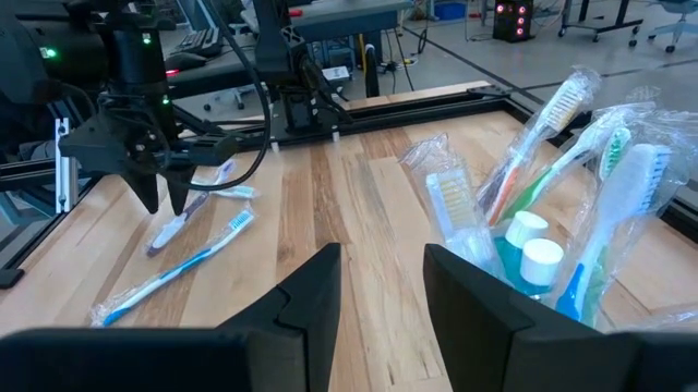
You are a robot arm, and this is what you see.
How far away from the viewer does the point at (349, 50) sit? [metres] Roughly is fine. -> 3.49m.
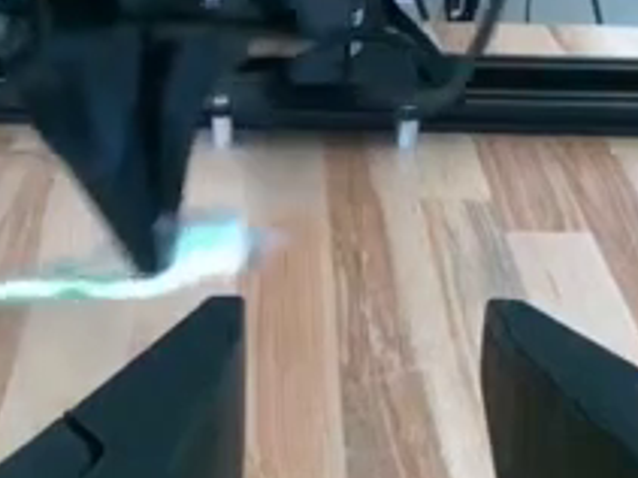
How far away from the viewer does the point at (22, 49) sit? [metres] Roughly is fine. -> 0.30m.
